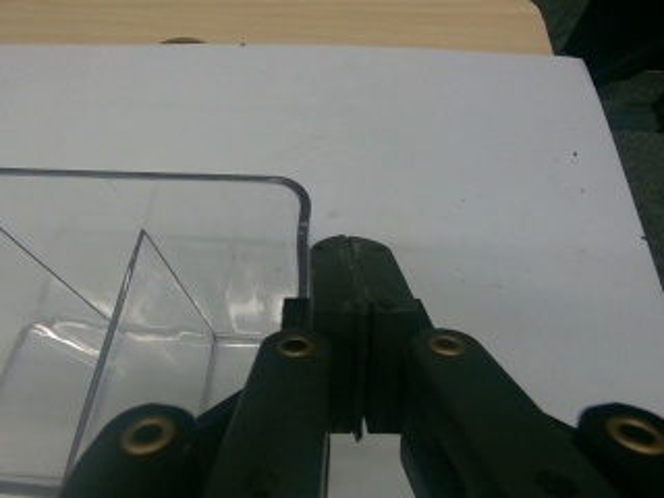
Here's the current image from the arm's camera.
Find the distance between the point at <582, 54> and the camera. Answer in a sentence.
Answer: Looking through the camera, the point at <582, 54> is about 115.6 centimeters away.
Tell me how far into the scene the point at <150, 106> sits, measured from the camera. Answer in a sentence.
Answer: The distance from the camera to the point at <150, 106> is 24.8 centimeters.
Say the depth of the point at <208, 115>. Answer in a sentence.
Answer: From the lens, the point at <208, 115> is about 24.4 centimeters away.
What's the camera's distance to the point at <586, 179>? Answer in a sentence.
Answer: The z-distance from the camera to the point at <586, 179> is 22.1 centimeters.
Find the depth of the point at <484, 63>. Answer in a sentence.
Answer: The point at <484, 63> sits 26.1 centimeters from the camera.
